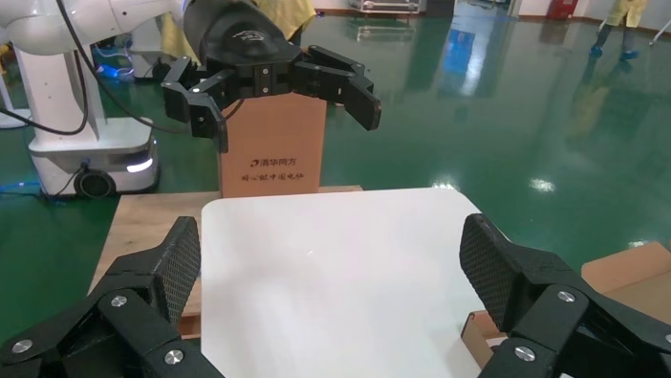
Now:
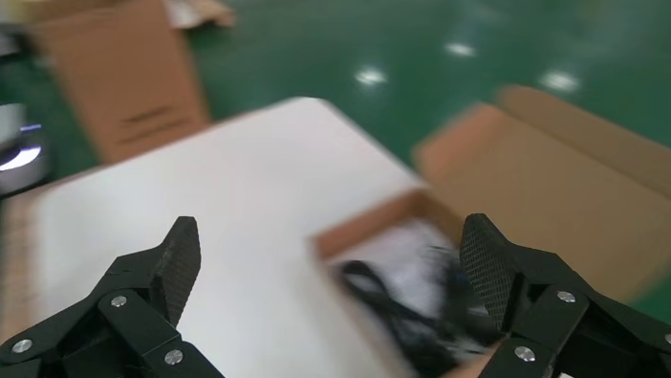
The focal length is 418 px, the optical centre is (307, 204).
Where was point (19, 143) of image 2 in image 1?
[147, 149]
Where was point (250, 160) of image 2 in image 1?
[399, 227]
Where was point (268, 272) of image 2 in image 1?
[415, 330]
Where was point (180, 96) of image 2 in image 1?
[307, 152]
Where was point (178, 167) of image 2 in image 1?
[331, 213]
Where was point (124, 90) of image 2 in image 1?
[265, 134]
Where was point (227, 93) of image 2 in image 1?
[330, 162]
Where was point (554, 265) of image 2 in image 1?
on the gripper
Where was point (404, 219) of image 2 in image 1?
hidden
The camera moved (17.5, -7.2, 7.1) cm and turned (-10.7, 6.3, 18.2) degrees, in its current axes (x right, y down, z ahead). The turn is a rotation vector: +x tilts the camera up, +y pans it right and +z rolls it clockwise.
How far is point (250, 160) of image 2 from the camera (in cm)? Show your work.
Match in image 1: (399, 227)
Lens distortion: small
Corrected for the turn = (399, 227) rotated by (10.7, -6.3, -18.2) degrees = (343, 127)
Shift in x = 343 − 250 = 93 px
Pixels from centre = 343 − 307 = 36 px
Depth = (focal length × move right − pixels from centre × move ahead) ÷ shift = (418 × 17.5 − 36 × 7.1) ÷ 93 = (7315 − 255.6) ÷ 93 = 7059.4 ÷ 93 = 75.9 cm
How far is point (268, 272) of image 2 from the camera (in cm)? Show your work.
Match in image 1: (415, 330)
Lens distortion: small
Corrected for the turn = (415, 330) rotated by (10.7, -6.3, -18.2) degrees = (385, 217)
Shift in x = 385 − 268 = 117 px
Pixels from centre = 385 − 307 = 78 px
Depth = (focal length × move right − pixels from centre × move ahead) ÷ shift = (418 × 17.5 − 78 × 7.1) ÷ 117 = (7315 − 553.8) ÷ 117 = 6761.2 ÷ 117 = 57.8 cm
